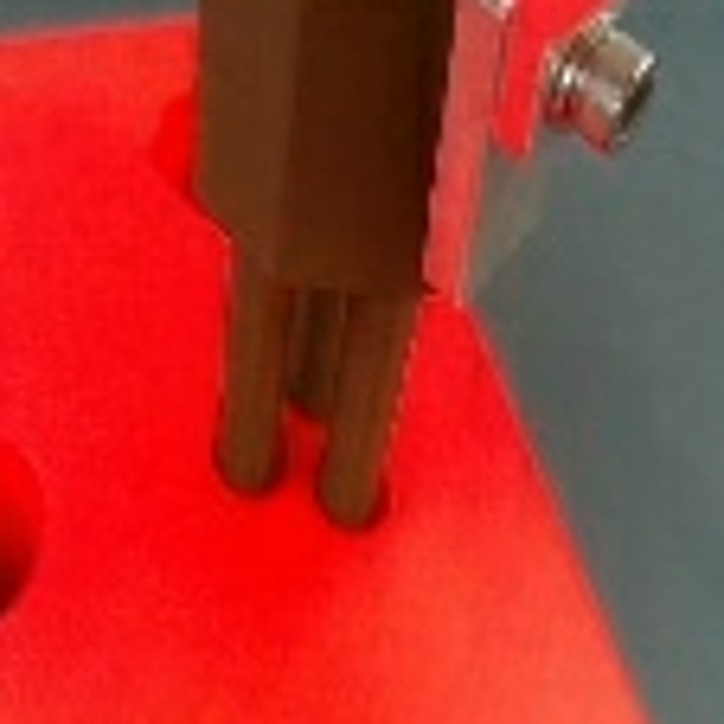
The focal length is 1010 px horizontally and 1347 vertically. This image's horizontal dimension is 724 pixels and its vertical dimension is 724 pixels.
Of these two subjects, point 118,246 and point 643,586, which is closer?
point 118,246

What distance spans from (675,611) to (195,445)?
128 mm

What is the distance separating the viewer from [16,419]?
18.7 centimetres

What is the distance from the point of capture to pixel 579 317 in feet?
0.974

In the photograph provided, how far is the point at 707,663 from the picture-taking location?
0.245 metres

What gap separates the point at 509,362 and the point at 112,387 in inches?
4.99

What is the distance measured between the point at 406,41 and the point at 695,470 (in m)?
0.180

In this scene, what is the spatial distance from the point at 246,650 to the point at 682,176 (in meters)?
0.225

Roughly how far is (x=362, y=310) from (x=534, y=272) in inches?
6.11

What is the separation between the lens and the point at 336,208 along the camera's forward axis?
137mm

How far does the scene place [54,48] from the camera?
0.243 m

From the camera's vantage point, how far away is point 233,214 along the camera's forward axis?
14.2 centimetres

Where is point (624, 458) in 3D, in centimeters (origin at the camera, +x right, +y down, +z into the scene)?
(6.9, 1.9, 27.3)

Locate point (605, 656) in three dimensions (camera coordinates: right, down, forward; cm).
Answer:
(4.3, 3.9, 18.2)

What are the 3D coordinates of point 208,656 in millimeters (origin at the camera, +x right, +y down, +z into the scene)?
(-26, 37, 169)

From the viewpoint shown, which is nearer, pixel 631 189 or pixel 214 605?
pixel 214 605

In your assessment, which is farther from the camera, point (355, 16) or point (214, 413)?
point (214, 413)

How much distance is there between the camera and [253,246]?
0.467 ft

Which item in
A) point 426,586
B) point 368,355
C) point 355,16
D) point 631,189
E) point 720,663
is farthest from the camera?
point 631,189

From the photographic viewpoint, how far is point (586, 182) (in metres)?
0.329

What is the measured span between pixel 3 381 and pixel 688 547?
171mm

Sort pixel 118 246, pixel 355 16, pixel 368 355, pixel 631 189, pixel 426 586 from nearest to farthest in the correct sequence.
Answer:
pixel 355 16 < pixel 368 355 < pixel 426 586 < pixel 118 246 < pixel 631 189

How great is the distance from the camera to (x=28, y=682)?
0.528 ft
